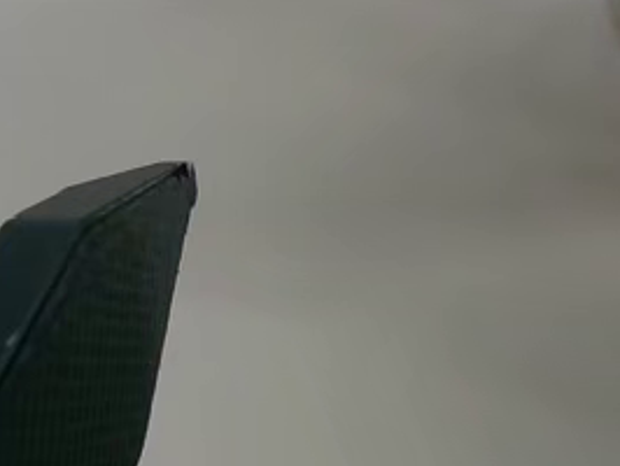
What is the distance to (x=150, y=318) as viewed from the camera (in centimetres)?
9.2

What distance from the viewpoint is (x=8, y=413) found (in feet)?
0.212

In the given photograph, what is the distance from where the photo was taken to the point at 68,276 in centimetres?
7.2

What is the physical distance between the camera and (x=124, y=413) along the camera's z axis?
0.277ft

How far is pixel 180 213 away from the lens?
0.338 feet

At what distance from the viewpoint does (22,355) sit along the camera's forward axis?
0.066m

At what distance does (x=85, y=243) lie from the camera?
0.076m
